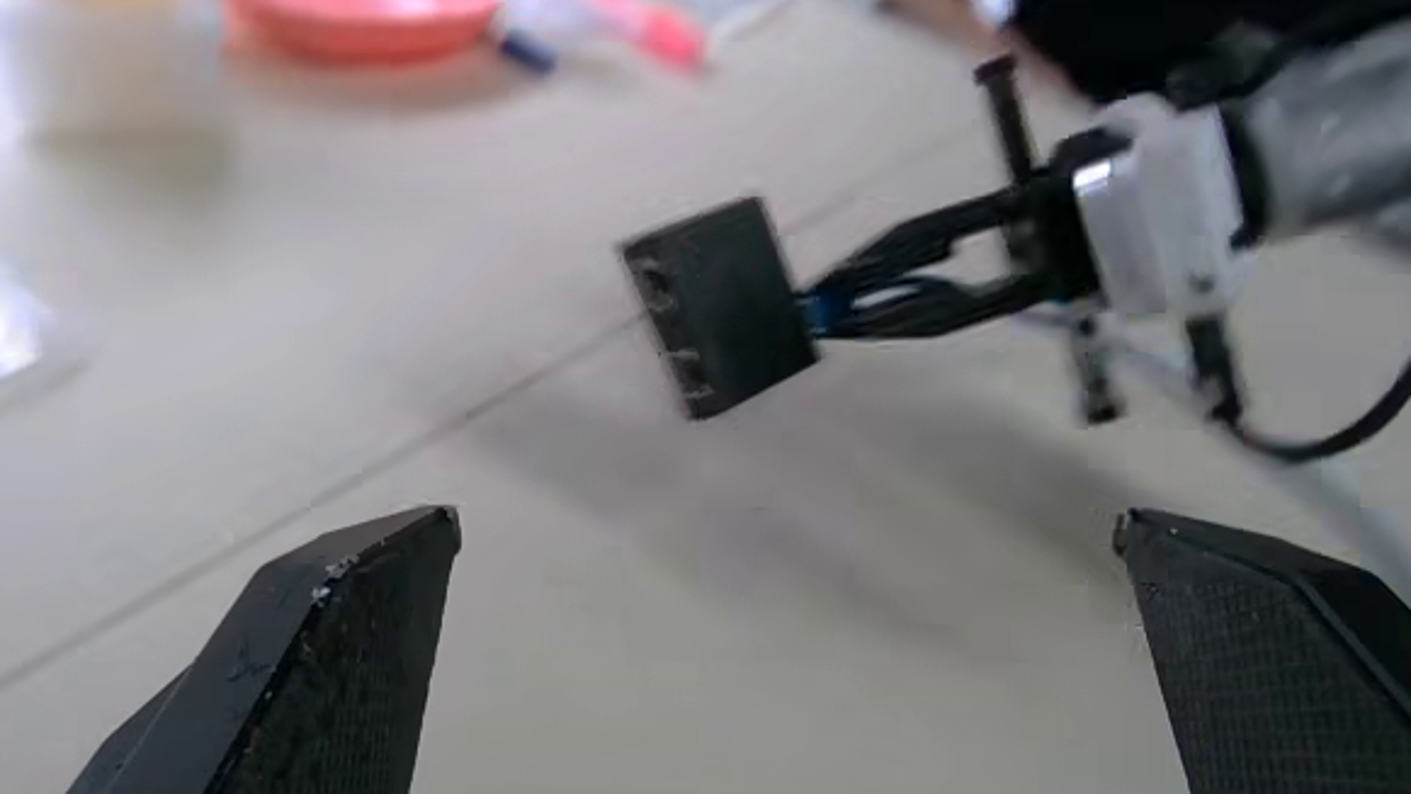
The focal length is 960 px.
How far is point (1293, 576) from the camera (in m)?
0.074
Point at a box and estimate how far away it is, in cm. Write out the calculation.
Pixel: (720, 304)
Edges: (687, 219), (757, 392)
Span in the image = √((757 - 687)² + (392 - 219)²) = 187 px
True span ≈ 5.7 cm
Depth = focal length · true span / span in the image = 960 · 5.7 / 187 = 29.3 cm
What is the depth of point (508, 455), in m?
0.291
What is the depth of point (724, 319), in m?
0.291
